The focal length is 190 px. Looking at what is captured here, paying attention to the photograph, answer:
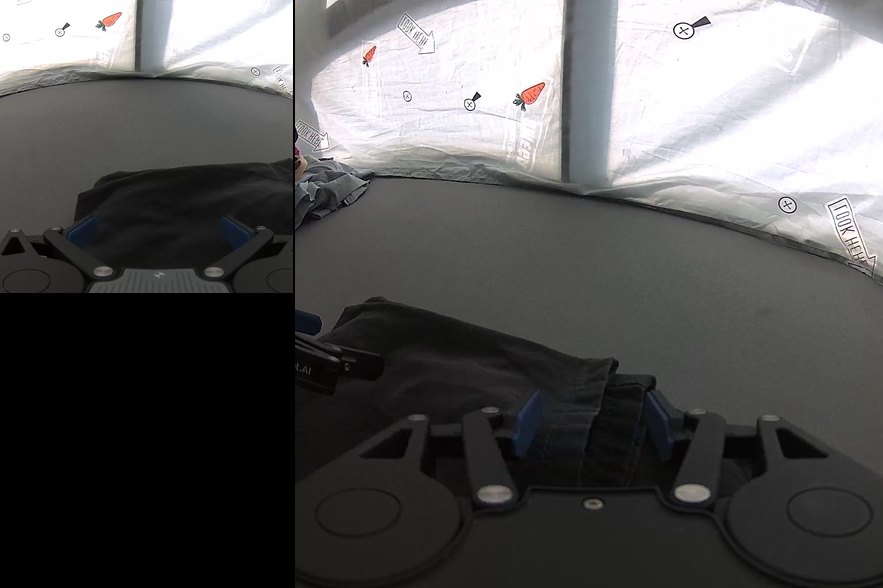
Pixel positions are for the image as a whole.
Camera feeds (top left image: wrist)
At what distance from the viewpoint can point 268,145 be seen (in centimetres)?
33.4

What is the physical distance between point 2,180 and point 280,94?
0.805 metres

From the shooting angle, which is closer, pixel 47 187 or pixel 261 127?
pixel 47 187

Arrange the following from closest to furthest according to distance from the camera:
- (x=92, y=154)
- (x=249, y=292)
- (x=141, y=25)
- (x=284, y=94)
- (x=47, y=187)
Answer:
(x=249, y=292) → (x=47, y=187) → (x=92, y=154) → (x=141, y=25) → (x=284, y=94)

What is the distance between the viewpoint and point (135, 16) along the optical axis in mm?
380

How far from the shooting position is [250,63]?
453 millimetres

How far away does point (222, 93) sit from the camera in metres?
0.486

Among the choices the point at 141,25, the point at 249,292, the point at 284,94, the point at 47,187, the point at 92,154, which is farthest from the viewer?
the point at 284,94

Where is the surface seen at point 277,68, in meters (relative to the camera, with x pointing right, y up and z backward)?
(0.399, 0.262, -0.456)

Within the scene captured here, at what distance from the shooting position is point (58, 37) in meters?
0.411

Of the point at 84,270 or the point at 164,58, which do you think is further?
the point at 164,58

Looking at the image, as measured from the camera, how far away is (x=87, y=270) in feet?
0.187

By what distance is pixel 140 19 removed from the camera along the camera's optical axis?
1.273 ft

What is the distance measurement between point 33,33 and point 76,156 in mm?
391

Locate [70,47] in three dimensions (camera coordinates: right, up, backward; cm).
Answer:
(-20.7, 27.6, -43.5)

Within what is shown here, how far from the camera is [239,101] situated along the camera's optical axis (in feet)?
1.505

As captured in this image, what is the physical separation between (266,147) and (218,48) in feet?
0.942

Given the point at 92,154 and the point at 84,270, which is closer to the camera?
the point at 84,270

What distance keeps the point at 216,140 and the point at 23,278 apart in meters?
0.351

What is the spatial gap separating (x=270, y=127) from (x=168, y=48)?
0.317 meters

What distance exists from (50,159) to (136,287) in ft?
1.060

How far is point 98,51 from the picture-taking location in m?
0.450

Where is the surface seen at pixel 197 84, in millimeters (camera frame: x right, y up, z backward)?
(144, 182, -515)
